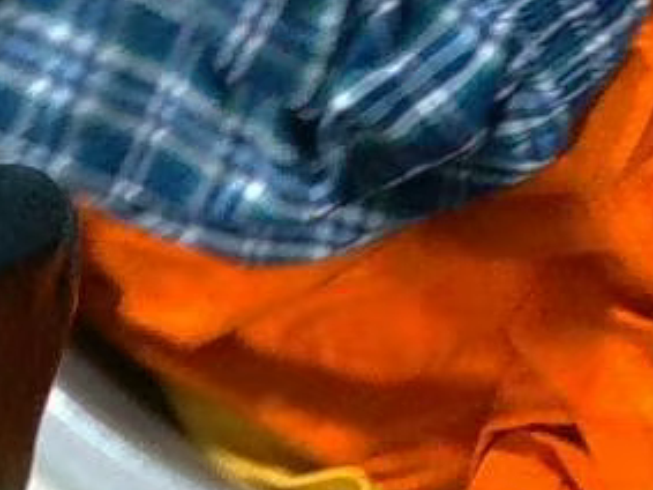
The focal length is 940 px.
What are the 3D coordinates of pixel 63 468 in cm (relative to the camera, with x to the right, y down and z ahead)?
(-5.6, 4.8, 20.1)

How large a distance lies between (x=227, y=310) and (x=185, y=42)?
0.255 ft

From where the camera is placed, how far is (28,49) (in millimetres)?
198

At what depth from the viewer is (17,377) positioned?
0.083 m

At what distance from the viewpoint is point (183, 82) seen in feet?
0.644

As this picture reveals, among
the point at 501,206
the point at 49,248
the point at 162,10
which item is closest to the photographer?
the point at 49,248

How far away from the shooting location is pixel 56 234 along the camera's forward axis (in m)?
0.090

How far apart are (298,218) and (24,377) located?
0.414 feet

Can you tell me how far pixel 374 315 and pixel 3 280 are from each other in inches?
7.34

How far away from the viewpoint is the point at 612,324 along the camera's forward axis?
247mm

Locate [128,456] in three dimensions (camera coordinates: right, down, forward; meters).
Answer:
(-0.042, 0.045, 0.199)

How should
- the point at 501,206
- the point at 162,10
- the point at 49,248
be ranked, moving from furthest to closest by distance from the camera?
the point at 501,206 → the point at 162,10 → the point at 49,248

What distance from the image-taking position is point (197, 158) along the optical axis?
207 mm

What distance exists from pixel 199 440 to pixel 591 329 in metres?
0.109

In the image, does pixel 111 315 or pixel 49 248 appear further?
pixel 111 315

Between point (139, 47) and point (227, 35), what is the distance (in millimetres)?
22

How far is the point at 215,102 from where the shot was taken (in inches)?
7.81

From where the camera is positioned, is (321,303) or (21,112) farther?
(321,303)

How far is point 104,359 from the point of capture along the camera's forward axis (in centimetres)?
23.9

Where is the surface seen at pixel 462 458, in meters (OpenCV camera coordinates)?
(0.038, 0.059, 0.264)

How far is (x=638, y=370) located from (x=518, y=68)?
10.1 centimetres

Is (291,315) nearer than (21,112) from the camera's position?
No

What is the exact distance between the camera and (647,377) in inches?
9.74
